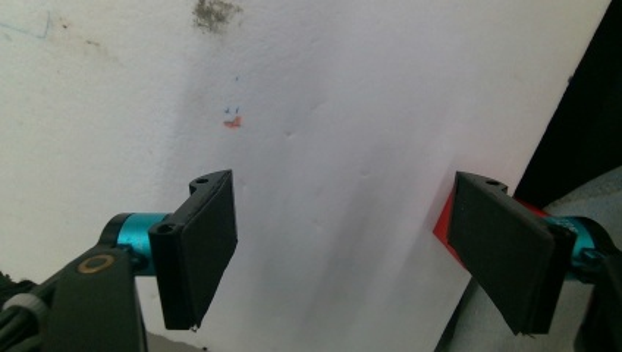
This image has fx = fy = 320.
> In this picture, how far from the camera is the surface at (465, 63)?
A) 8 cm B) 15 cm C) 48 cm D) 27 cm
B
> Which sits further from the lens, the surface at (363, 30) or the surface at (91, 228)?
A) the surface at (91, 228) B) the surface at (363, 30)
A
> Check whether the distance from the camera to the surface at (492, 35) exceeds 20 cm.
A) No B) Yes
A
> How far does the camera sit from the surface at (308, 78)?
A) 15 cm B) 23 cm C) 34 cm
A
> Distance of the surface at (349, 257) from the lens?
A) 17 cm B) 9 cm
A
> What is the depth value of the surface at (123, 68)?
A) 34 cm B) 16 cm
B
